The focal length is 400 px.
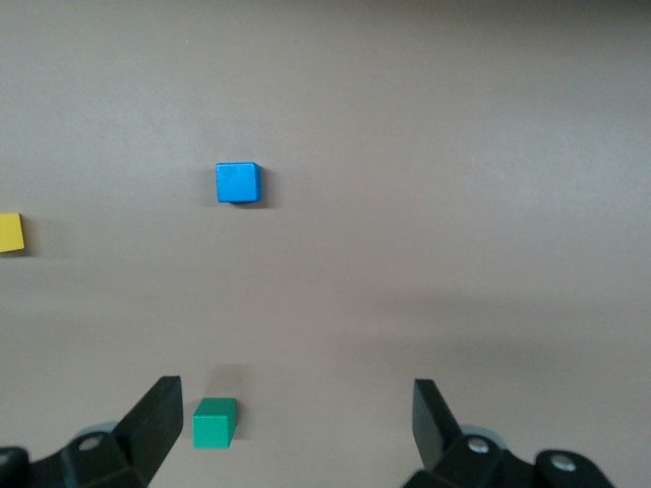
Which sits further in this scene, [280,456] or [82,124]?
[280,456]

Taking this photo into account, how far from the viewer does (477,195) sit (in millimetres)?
556

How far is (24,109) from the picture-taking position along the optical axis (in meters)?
0.53

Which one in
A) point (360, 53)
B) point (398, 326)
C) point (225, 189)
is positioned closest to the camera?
point (225, 189)

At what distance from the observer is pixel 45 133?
530 mm

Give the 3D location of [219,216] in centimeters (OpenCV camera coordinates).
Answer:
(-15.2, -4.1, 55.0)

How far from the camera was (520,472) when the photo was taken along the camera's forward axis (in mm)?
101

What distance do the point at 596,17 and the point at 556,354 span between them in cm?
47.7

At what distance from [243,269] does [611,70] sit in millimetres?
583

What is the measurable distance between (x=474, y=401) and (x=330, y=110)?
47.7cm

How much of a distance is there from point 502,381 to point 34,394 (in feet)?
2.28

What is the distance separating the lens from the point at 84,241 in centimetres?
54.8

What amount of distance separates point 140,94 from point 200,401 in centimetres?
44.4

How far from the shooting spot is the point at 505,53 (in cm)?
53.4

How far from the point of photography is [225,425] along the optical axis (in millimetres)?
534

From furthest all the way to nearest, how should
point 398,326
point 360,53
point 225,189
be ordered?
point 398,326 > point 360,53 > point 225,189

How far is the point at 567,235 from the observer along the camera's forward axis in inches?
22.27

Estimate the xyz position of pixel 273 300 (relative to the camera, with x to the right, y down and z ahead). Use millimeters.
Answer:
(-79, 79, 566)

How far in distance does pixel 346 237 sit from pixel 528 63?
34.6cm

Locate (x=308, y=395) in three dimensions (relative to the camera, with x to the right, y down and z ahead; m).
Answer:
(-0.029, 0.224, 0.584)

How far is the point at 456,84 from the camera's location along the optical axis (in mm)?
537

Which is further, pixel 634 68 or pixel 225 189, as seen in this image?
pixel 634 68

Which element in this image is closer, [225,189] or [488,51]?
[225,189]
